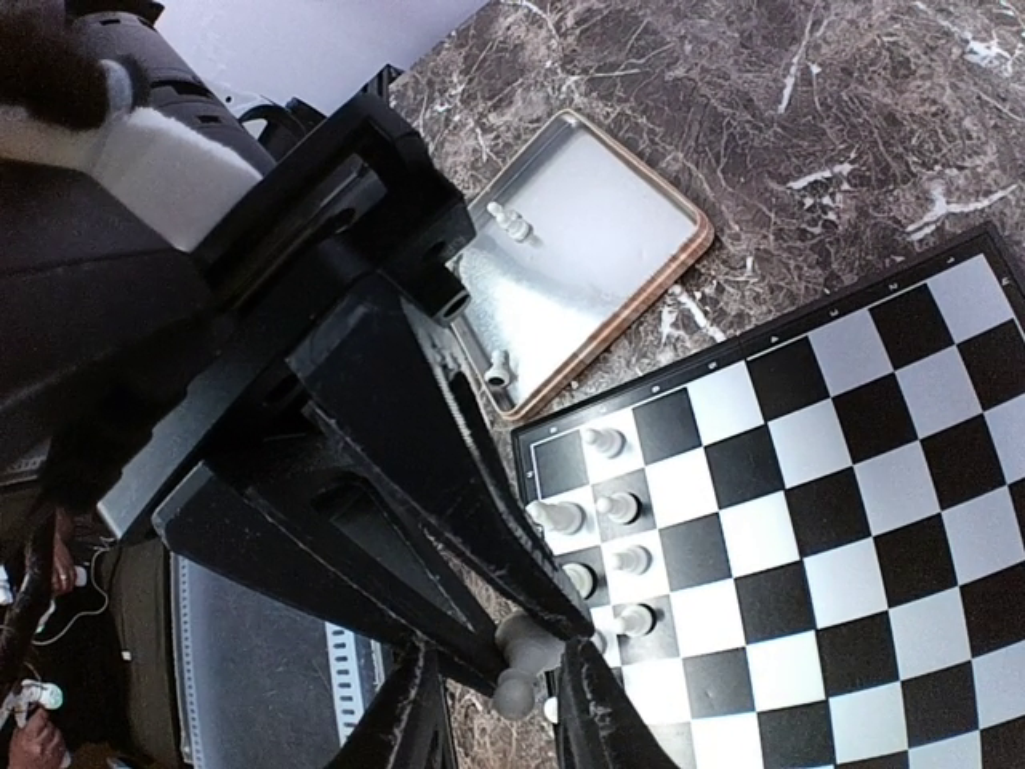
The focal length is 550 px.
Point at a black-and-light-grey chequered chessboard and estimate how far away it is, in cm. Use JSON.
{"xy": [824, 468], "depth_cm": 20.5}
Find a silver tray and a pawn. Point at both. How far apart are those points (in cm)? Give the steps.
Silver tray: pixel (617, 233), depth ≈ 32.4 cm
Pawn: pixel (606, 441), depth ≈ 26.8 cm
Offset in the image plane ≈ 12.3 cm
Depth offset = 32.4 − 26.8 = 5.6 cm
Total distance = √(offset in the image plane² + depth offset²) = √(12.3² + 5.6²) = 13.5 cm
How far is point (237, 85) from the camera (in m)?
0.597
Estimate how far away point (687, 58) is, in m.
0.323
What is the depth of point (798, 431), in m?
0.217
